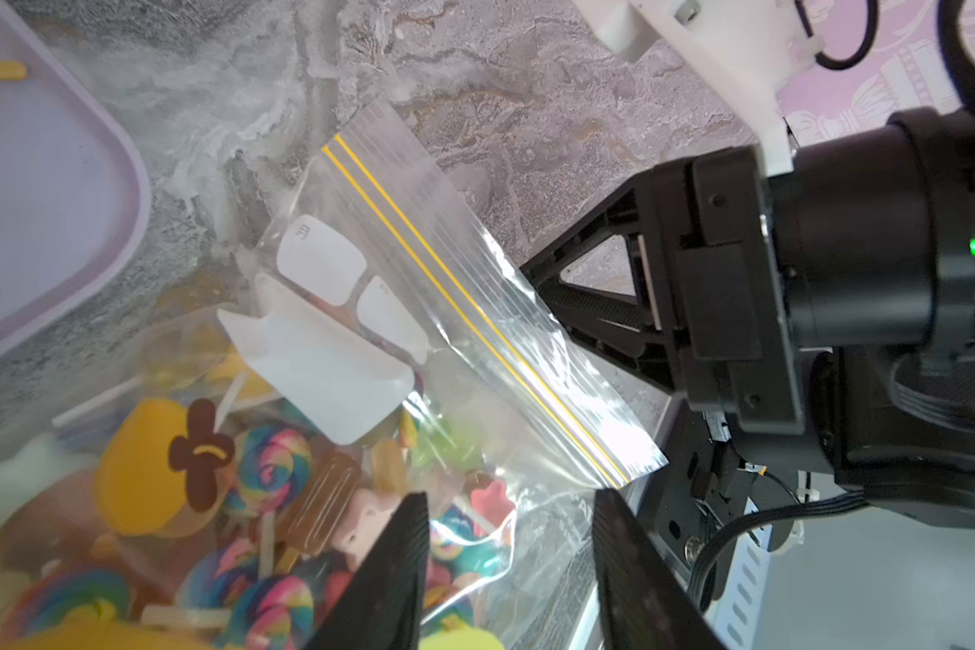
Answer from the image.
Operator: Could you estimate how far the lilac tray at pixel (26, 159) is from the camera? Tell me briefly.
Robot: 5.0 in from the camera.
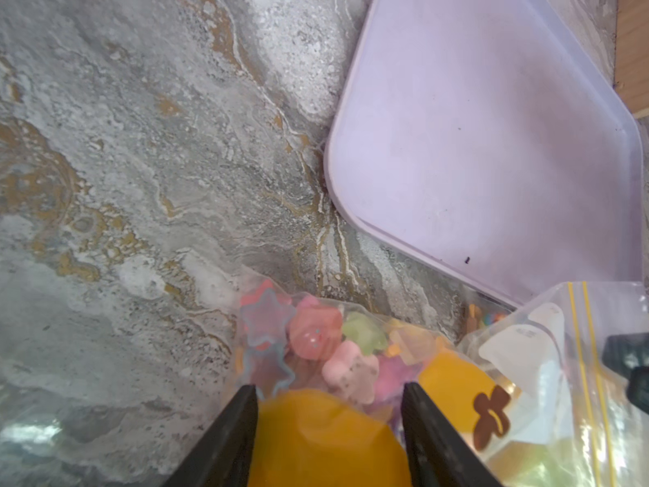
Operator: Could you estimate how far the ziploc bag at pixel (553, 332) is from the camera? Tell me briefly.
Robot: 5.2 in from the camera.
